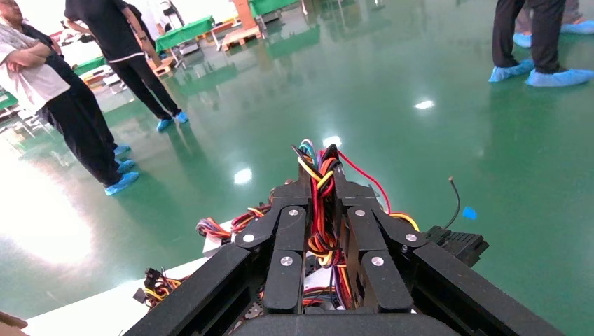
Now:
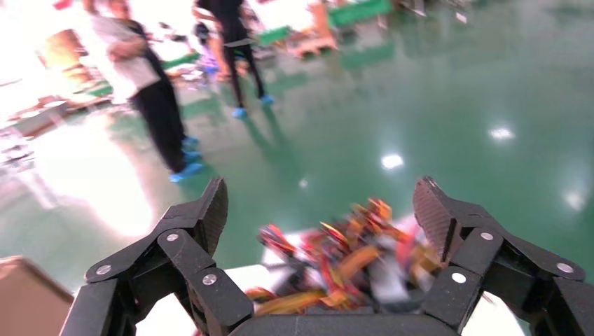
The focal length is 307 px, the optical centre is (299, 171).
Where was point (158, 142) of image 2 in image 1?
[82, 155]
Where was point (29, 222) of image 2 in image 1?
out of view
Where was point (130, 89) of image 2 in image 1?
[37, 101]
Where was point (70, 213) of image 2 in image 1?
out of view
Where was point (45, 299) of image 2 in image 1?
out of view
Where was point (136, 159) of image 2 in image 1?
[61, 177]
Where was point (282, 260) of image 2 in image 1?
[217, 245]
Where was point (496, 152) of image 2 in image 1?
[415, 123]
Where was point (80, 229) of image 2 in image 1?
[4, 264]
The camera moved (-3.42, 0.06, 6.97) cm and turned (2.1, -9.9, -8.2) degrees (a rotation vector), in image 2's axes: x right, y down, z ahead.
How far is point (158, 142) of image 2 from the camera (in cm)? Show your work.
Match in image 1: (82, 155)
Lens distortion: small
Corrected for the turn = (82, 155) rotated by (-2.1, 9.9, 8.2) degrees = (157, 143)
Shift in x = 157 - 158 = -1 px, too small to triangulate
Depth ~ 286.7 cm
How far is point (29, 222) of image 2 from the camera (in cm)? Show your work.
Match in image 1: out of view, so can't triangulate
Depth ~ 323.3 cm
